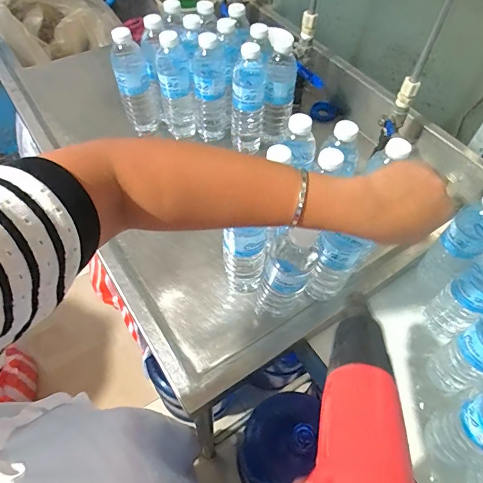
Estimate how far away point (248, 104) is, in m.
0.688
